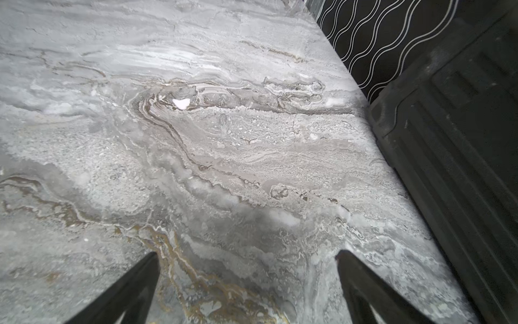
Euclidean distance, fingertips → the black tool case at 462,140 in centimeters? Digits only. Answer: 20.8
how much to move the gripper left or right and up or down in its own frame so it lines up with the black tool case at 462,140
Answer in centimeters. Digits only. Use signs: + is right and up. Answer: 18.6, 2.9
